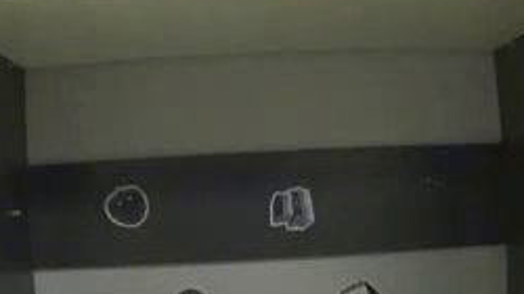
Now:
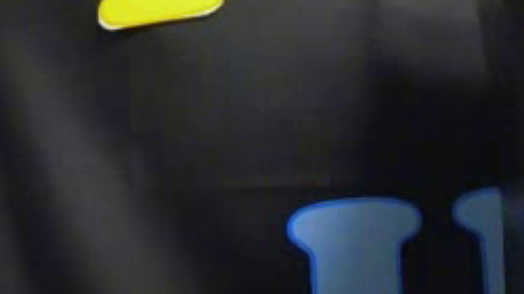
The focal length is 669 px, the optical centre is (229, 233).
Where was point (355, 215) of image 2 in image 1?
out of view
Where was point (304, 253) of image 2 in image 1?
out of view
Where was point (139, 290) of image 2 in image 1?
out of view
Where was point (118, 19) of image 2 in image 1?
out of view
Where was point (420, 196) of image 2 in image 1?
out of view
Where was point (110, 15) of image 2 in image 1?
out of view
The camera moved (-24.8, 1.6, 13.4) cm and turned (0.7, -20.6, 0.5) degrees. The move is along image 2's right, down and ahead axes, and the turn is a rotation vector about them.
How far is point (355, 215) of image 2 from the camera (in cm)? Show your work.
Match in image 1: out of view, so can't triangulate
Depth by eye ~ 87.5 cm
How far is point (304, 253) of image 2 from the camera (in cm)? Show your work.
Match in image 1: out of view, so can't triangulate
Depth by eye ~ 88.9 cm
